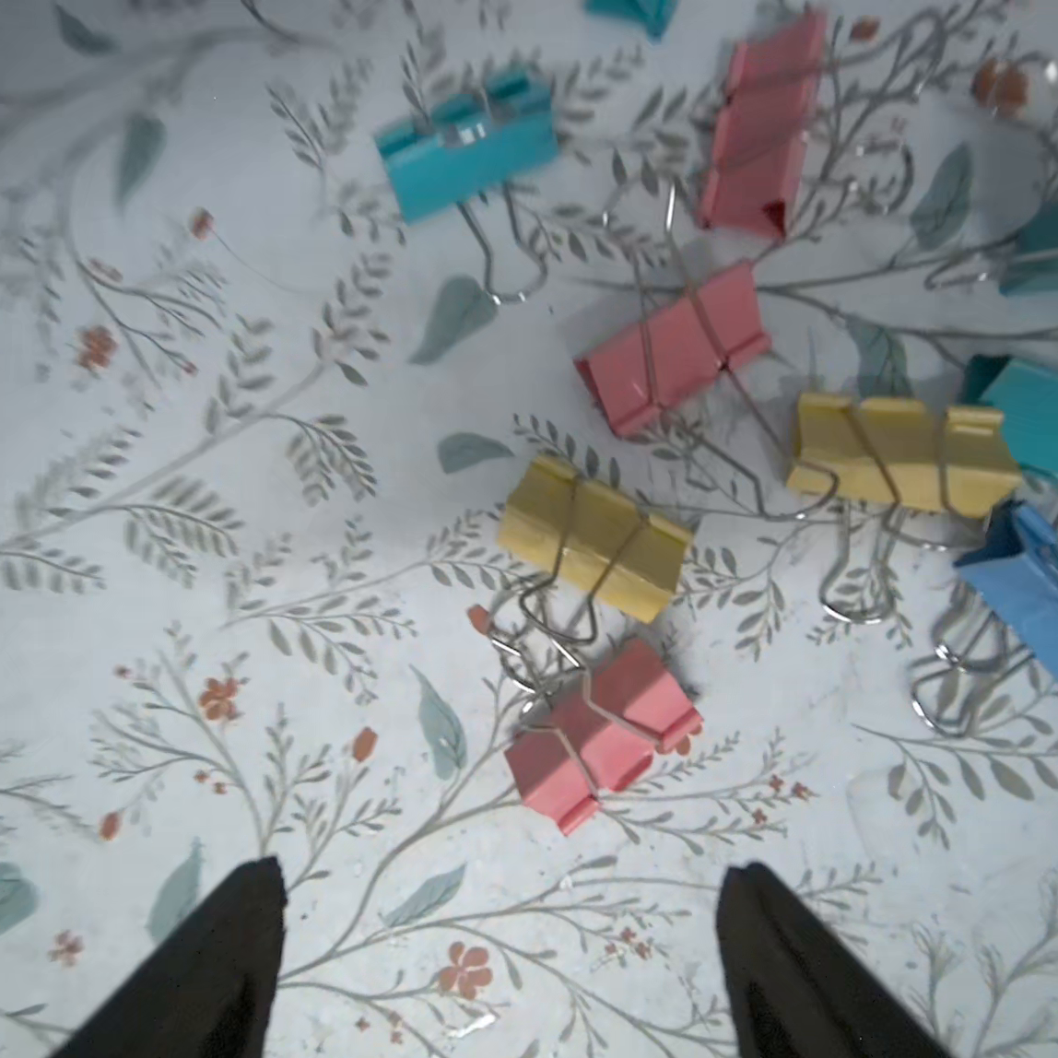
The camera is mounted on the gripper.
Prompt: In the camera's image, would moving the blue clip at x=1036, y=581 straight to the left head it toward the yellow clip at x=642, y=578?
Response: Yes

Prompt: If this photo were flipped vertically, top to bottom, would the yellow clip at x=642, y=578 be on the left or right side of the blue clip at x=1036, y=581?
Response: Left

